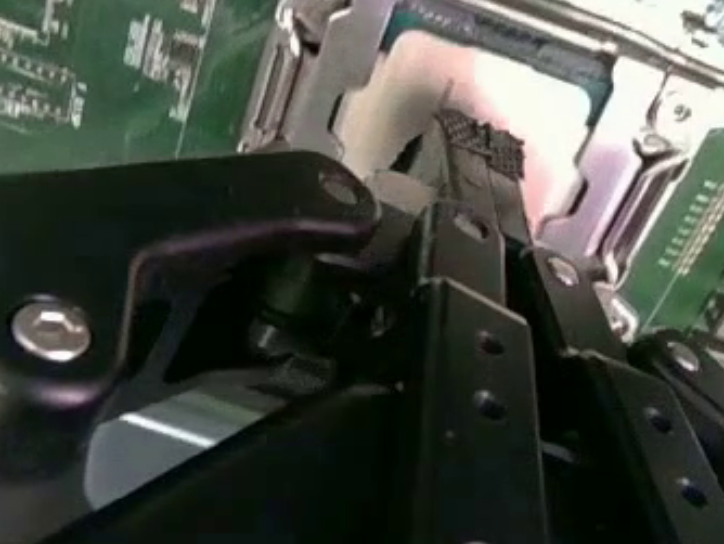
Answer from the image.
Prompt: From the spot at (460, 96), how far is the cpu cover located at (625, 170)? Roughly is fine. Use a full sentence.
Response: Going straight from the spot at (460, 96) to the cpu cover located at (625, 170) covers 3 centimetres.

Prompt: Under 20 centimetres from the camera, the spot at (543, 152)? Return a boolean.
Response: True

Prompt: Determine the additional camera distance of the cpu cover located at (625, 170) over the spot at (3, 237). Roughly is fine. Use a full sentence.
Response: From the camera, the cpu cover located at (625, 170) is more distant than the spot at (3, 237) by 8 centimetres.

Prompt: How far away does the spot at (35, 248) sit from the point where this was shot? Roughly is fine. Use a full sentence.
Response: The camera is separated from the spot at (35, 248) by 8 centimetres.

